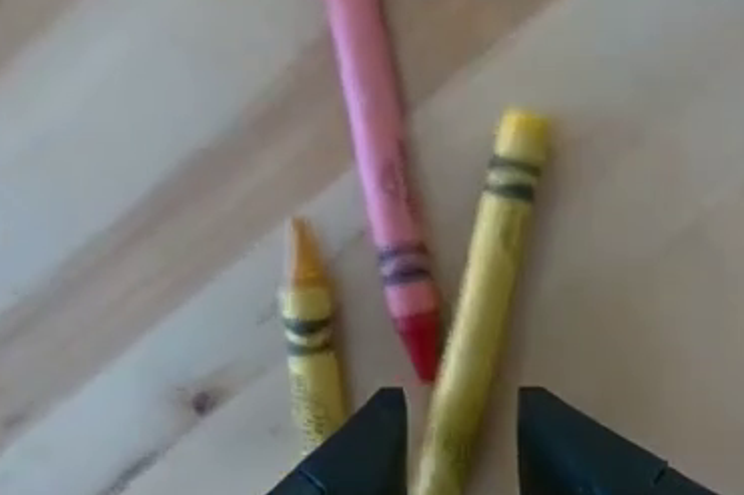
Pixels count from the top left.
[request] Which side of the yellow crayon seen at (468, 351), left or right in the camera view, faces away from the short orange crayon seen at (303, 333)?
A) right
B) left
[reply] A)
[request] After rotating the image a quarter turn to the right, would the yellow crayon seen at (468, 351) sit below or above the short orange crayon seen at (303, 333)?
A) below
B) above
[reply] A)
